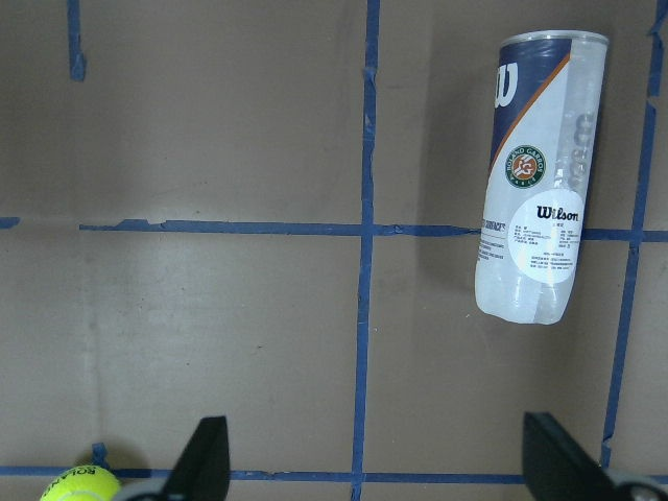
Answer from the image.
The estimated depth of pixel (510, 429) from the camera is 456 mm.
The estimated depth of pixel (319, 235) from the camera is 422 mm.
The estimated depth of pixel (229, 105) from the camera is 402 mm.
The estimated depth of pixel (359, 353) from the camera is 441 mm.
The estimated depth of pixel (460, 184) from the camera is 417 mm.
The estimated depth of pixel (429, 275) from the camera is 430 mm.
